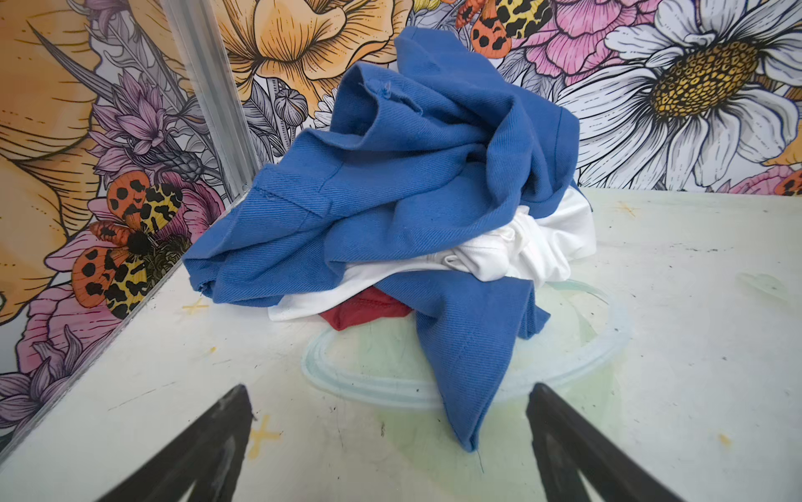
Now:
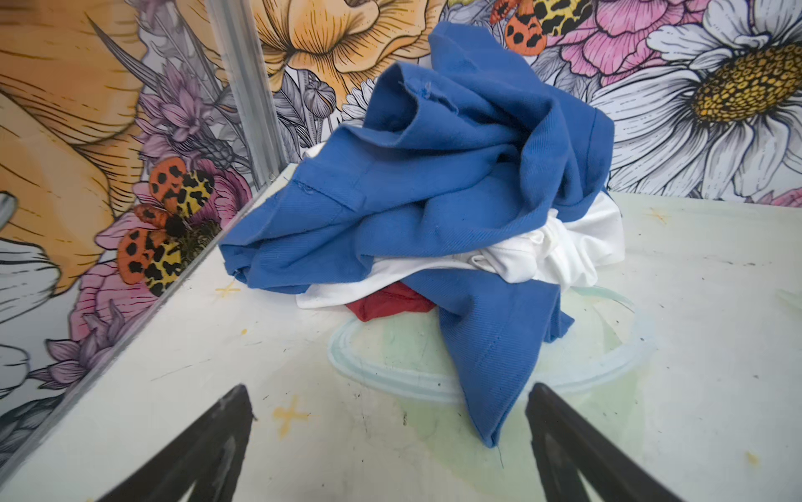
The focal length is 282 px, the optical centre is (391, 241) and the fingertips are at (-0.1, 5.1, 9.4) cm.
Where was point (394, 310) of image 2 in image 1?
[370, 316]
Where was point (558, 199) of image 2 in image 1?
[528, 196]
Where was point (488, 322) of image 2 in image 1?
[462, 322]
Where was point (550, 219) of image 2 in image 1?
[520, 215]
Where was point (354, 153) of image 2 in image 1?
[318, 157]
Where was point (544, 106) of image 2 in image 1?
[506, 103]
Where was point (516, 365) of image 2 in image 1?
[490, 365]
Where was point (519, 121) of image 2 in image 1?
[484, 120]
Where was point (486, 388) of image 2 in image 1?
[462, 390]
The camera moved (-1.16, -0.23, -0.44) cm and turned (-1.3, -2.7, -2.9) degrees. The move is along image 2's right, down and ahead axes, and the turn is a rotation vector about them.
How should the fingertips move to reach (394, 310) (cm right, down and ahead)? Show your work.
Match in image 1: (370, 316)
Lens distortion: small
With the camera's turn undone = (370, 316) rotated by (1.3, 2.7, 2.9) degrees = (380, 308)
Shift in x = 380 − 394 = -14 px
Pixels from centre = 380 − 391 = -11 px
Depth = (focal length × move right − pixels from centre × move ahead) / shift = (282 × (-1.16) − (-11) × (-0.44)) / (-14) = (-327.12 − 4.84) / (-14) = -331.96 / (-14) = 23.7 cm
Right of the camera ≈ 0.3 cm
Down from the camera ≈ 5.4 cm
Offset = (right, down, depth) − fingertips = (0.3, 5.4, 23.7) − (-0.1, 5.1, 9.4) = (0.4, 0.3, 14.3) cm
Would the fingertips close on that exact spot? no
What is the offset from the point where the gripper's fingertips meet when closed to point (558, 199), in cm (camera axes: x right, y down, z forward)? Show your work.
Match in image 1: (528, 196)
Lens distortion: small
With the camera's turn undone = (528, 196) rotated by (1.3, 2.7, 2.9) degrees = (548, 196)
Shift in x = 548 − 558 = -10 px
Pixels from centre = 548 − 391 = 157 px
Depth = (focal length × move right − pixels from centre × move ahead) / shift = (282 × (-1.16) − 157 × (-0.44)) / (-10) = (-327.12 − (-69.08)) / (-10) = -258.04 / (-10) = 25.8 cm
Right of the camera ≈ 15.3 cm
Down from the camera ≈ -3.6 cm
Offset = (right, down, depth) − fingertips = (15.3, -3.6, 25.8) − (-0.1, 5.1, 9.4) = (15.4, -8.7, 16.4) cm
Would the fingertips close on that exact spot? no
